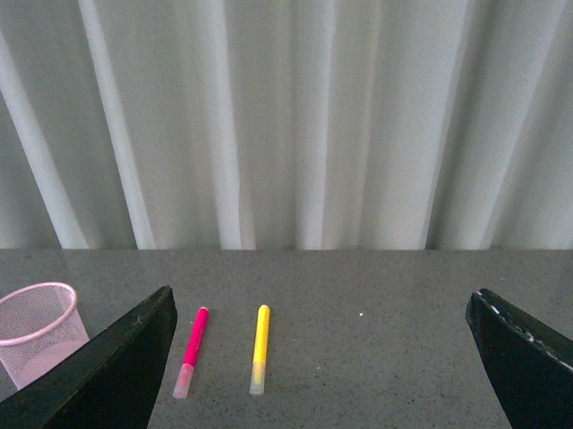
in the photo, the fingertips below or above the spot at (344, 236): below
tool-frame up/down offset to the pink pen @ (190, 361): down 29.0 centimeters
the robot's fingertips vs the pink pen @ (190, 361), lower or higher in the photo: higher
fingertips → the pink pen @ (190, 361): 37.6 centimeters
